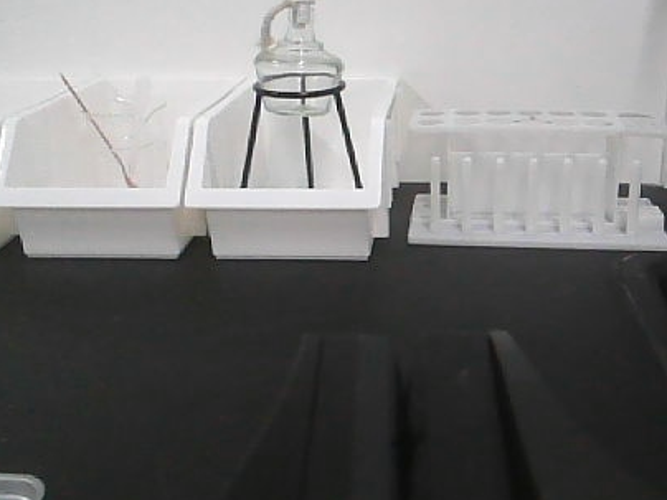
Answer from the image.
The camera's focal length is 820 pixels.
Is it the case that the spot at (298, 324) is closer to the camera than the spot at (382, 38)?
A. Yes B. No
Answer: A.
how far away is the spot at (430, 380) from the camera in this shot
A. 211 millimeters B. 103 millimeters
Answer: B.
Can you estimate how far the spot at (298, 324) is from the spot at (345, 286)?
A. 67 millimeters B. 100 millimeters C. 45 millimeters D. 148 millimeters
Answer: A.
camera to the spot at (78, 464) distance pls
A. 450 millimeters B. 684 millimeters
Answer: A.
how far apart the spot at (78, 464) and the spot at (324, 461)
A. 1478 millimeters B. 396 millimeters C. 205 millimeters D. 765 millimeters
Answer: B.
